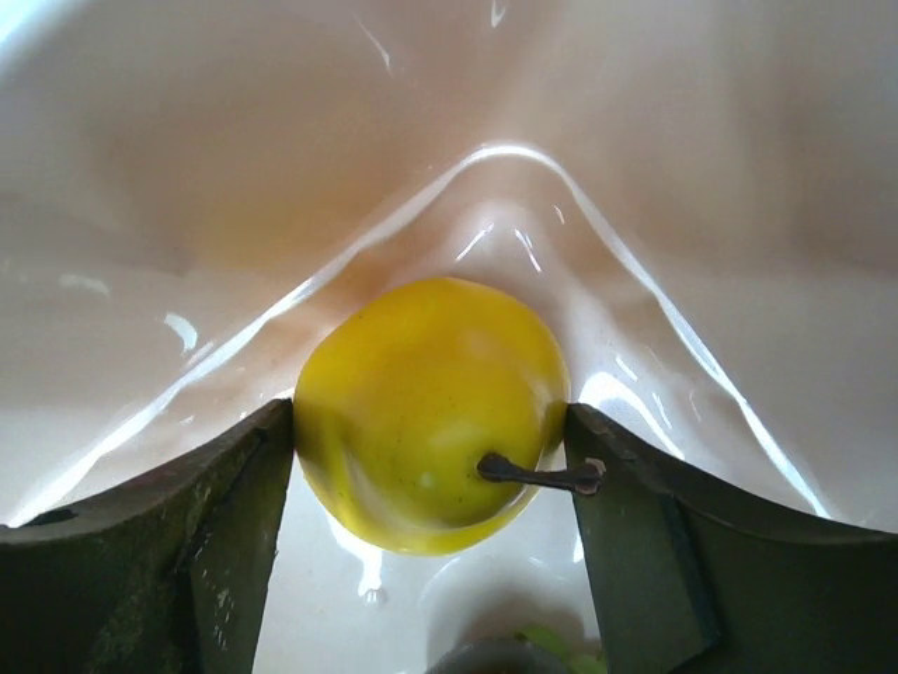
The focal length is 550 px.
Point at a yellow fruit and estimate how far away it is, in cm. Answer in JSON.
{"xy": [444, 375], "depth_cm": 12.2}
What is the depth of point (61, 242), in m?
0.19
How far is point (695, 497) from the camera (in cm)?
8.5
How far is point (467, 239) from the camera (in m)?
0.18
